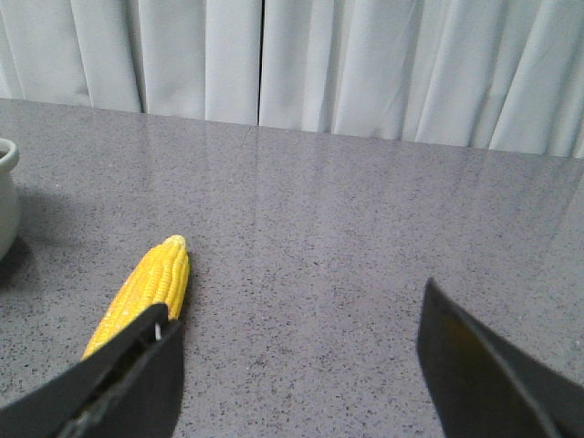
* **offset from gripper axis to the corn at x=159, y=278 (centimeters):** 10.6 left and 10.3 down
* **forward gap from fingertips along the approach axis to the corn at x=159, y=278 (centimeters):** 21.0
